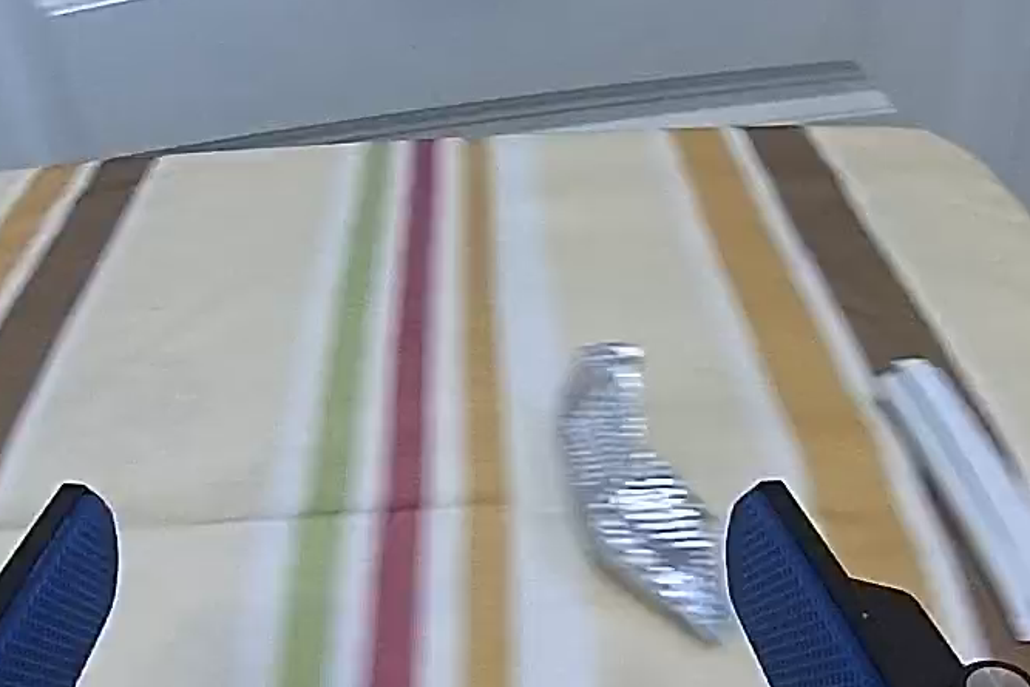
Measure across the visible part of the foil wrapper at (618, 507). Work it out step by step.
Physical size ≈ 2.7 cm
Endpoints: (579, 524), (682, 480)
Size in the image = sqrt((682 - 579)^2 + (524 - 480)^2) = 112 px
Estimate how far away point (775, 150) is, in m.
0.370
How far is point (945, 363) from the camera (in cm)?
25.4
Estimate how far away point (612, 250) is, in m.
0.322
